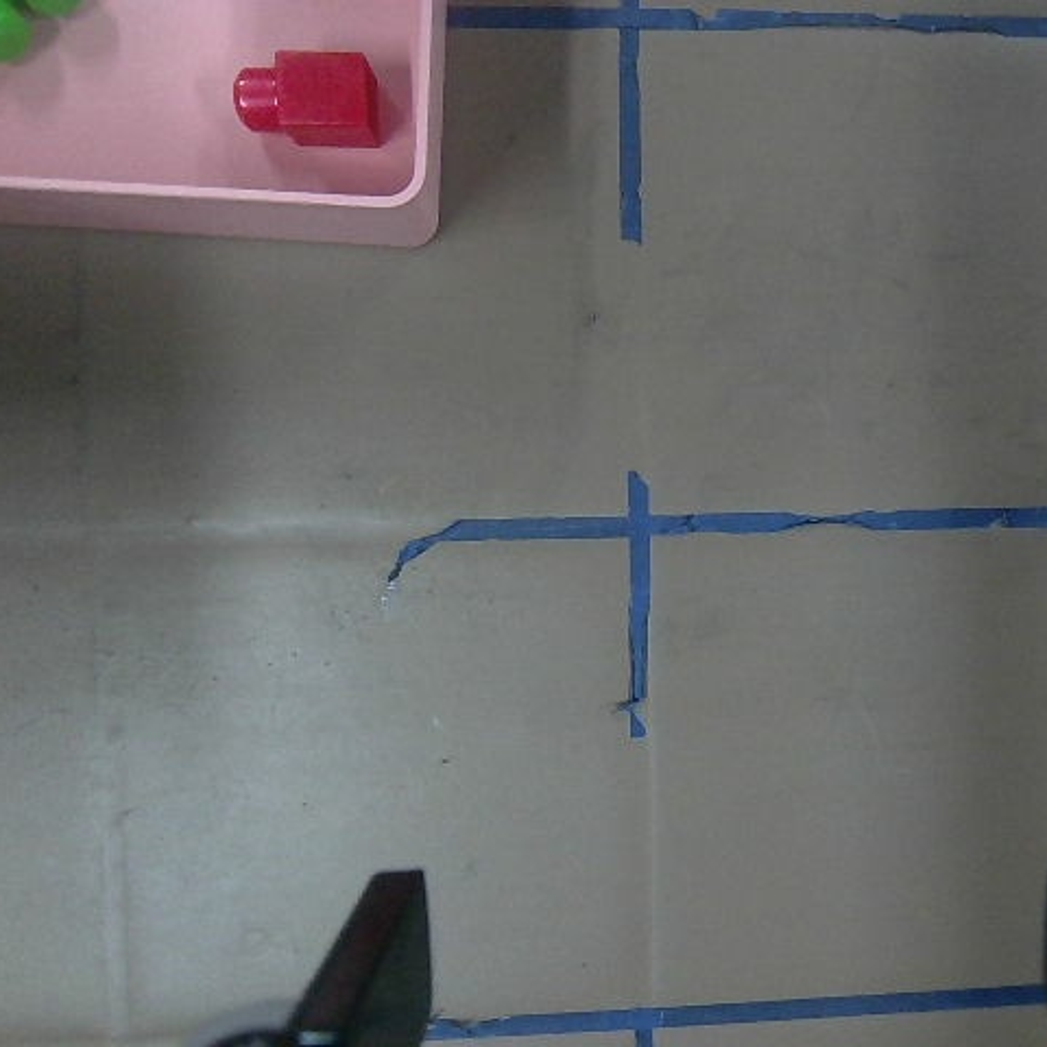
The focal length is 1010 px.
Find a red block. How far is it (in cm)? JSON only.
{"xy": [319, 99], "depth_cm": 43.7}
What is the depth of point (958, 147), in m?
0.49
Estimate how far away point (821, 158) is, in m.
0.49
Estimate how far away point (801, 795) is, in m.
0.50
